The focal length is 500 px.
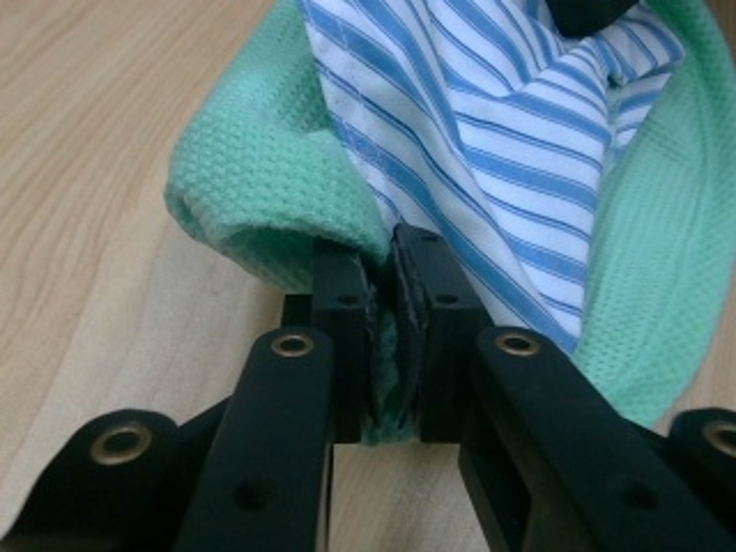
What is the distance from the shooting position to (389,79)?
0.326ft

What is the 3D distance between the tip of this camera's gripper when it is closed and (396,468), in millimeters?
43

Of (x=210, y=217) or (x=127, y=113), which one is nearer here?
(x=210, y=217)

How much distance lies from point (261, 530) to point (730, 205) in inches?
6.55

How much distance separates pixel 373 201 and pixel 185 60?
0.122 meters

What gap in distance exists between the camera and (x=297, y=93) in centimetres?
10.3

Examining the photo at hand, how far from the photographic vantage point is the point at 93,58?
0.584 ft

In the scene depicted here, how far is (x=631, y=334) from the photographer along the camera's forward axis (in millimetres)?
124

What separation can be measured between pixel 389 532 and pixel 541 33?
134 mm

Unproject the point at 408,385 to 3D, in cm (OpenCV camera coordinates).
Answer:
(0.7, 1.9, 8.7)

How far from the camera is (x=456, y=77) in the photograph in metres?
0.123

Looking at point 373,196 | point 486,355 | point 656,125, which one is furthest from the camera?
point 656,125

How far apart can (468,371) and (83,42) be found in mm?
191

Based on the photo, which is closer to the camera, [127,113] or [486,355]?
[486,355]

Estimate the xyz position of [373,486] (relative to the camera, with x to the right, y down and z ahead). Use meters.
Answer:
(0.001, 0.048, 0.115)

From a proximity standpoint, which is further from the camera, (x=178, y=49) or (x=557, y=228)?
(x=178, y=49)

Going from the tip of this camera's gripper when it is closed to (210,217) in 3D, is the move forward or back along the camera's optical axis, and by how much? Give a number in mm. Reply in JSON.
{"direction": "back", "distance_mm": 22}

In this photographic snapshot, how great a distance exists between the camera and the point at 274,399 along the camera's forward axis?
0.205 ft

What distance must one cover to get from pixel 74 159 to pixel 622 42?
0.176 meters

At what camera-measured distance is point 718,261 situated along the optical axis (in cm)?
14.6

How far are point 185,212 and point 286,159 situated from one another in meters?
0.024

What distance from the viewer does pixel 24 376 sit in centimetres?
12.1

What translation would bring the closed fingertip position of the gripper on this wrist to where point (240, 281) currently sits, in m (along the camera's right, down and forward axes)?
(-0.039, 0.000, 0.026)

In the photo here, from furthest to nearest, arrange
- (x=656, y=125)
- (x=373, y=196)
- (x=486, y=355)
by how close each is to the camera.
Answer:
1. (x=656, y=125)
2. (x=373, y=196)
3. (x=486, y=355)

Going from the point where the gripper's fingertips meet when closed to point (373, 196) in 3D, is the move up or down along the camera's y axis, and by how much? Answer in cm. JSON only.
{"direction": "up", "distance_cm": 1.8}

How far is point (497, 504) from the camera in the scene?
0.070 meters

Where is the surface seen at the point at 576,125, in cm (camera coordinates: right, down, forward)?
(5.3, -3.8, 13.0)
